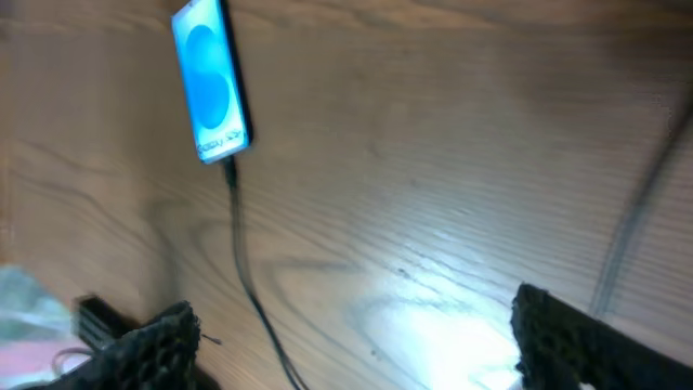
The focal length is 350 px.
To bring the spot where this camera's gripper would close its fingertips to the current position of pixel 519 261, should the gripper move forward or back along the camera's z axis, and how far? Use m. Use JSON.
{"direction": "forward", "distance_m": 0.122}

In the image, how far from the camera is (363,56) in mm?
261

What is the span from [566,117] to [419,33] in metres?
0.11

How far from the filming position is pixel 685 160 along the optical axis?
0.17 metres

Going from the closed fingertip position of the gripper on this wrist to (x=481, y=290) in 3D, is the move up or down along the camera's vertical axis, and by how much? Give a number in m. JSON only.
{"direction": "down", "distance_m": 0.029}

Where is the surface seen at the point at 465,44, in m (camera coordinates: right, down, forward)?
(0.078, -0.095, 0.223)

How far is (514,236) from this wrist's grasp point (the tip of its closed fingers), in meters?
0.16

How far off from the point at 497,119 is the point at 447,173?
0.149 feet

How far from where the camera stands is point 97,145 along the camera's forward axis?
48.1 cm

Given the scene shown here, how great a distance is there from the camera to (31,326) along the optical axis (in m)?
0.81

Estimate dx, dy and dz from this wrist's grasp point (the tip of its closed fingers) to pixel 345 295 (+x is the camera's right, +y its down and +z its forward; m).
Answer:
(0.002, 0.048, 0.192)

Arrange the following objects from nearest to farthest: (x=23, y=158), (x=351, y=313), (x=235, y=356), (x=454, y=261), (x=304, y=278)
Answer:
(x=454, y=261) → (x=351, y=313) → (x=304, y=278) → (x=235, y=356) → (x=23, y=158)

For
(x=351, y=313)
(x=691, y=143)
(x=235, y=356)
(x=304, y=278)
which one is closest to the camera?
(x=691, y=143)

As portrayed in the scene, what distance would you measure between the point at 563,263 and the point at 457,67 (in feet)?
0.45

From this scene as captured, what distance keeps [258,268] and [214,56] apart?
20.5cm

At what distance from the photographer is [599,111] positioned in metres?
0.19

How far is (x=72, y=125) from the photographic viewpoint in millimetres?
519

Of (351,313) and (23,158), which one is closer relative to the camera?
(351,313)

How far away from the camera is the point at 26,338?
0.81 metres

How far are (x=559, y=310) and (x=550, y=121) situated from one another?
161mm

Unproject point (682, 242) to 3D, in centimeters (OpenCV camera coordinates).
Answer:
(17.2, 2.5, 17.7)

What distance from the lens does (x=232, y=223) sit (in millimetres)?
351

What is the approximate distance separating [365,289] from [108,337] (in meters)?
0.40

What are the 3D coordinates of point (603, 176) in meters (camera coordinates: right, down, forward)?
(0.143, -0.010, 0.191)

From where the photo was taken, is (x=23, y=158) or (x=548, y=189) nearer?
(x=548, y=189)

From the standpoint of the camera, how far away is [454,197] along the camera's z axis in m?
0.23

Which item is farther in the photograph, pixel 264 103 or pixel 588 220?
pixel 264 103
